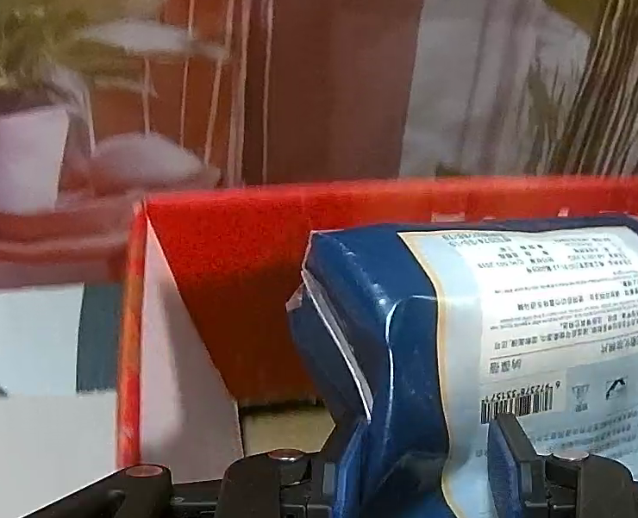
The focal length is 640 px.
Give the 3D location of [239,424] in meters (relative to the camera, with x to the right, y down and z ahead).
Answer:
(-0.037, 0.074, 0.287)

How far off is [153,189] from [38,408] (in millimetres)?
216

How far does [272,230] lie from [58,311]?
197 mm

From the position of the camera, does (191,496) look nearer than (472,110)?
Yes

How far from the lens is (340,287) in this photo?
0.154 metres

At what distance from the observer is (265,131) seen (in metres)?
0.468

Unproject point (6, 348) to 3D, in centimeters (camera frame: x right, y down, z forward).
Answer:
(-18.3, 4.9, 34.3)

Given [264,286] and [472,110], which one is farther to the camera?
[472,110]

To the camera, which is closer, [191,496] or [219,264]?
[191,496]

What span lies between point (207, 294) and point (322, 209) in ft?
0.182

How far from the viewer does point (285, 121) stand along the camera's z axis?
464mm

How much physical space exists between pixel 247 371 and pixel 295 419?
0.118 ft

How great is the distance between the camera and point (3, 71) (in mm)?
402

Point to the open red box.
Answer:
[610,202]

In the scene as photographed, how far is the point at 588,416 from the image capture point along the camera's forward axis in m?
0.148

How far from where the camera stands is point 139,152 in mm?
462

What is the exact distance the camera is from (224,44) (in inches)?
16.50

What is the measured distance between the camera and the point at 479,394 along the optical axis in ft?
0.459
